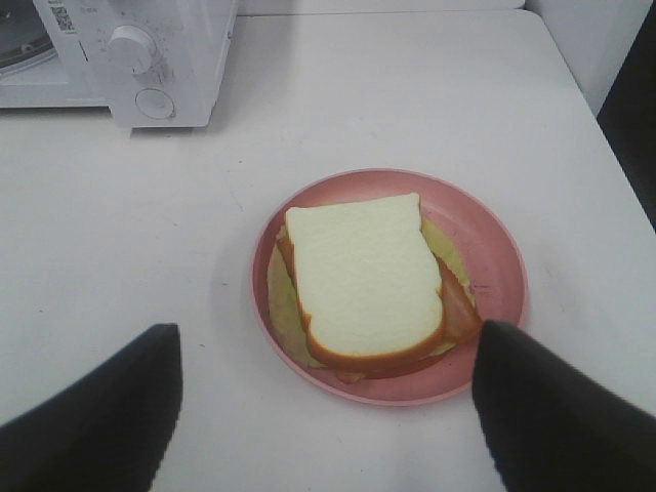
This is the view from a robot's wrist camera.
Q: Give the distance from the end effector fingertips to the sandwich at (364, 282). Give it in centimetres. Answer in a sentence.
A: The gap between the jaw tips and the sandwich at (364, 282) is about 22.9 centimetres.
